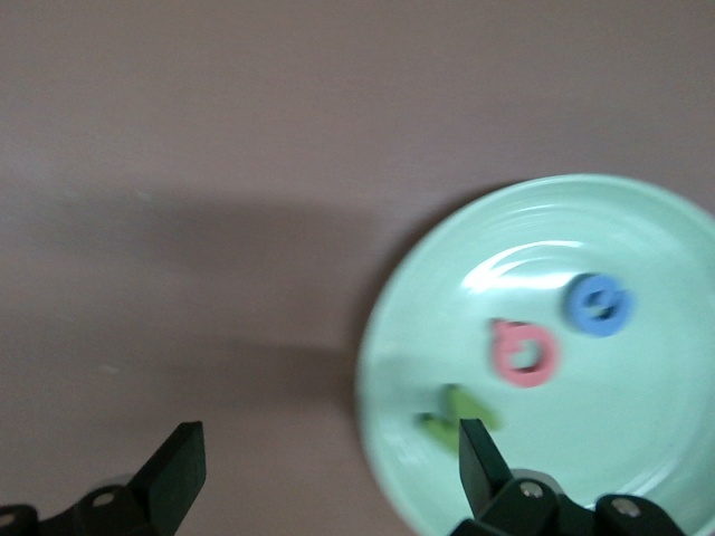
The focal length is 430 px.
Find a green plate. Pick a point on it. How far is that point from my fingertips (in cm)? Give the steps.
Where the fingertips would meet: pixel (331, 427), depth ≈ 16.4 cm
Green plate: pixel (626, 280), depth ≈ 21.3 cm
Forward = object depth − fingertip depth = 21.3 − 16.4 = 4.9 cm
Right of the fingertips ≈ 14.3 cm
Down from the fingertips ≈ -5.4 cm
Straight-line distance = √(forward² + right² + down²) = √(4.9² + 14.3² + (-5.4)²) = 16.1 cm
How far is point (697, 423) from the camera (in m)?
0.21
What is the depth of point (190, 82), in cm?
20.9
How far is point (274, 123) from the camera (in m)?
0.21
